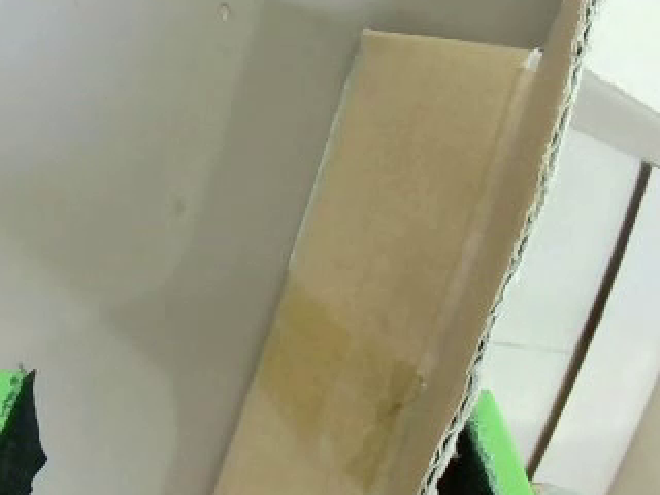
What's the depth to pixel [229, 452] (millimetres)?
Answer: 329 millimetres from the camera.
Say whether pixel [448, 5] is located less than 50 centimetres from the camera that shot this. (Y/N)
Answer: Y
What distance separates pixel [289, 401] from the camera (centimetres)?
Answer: It's about 30.2 centimetres away.
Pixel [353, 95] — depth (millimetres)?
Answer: Roughly 307 millimetres.
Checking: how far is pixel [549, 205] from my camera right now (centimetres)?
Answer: The depth is 39.5 centimetres.
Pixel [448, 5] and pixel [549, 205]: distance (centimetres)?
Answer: Roughly 12.7 centimetres in a straight line.
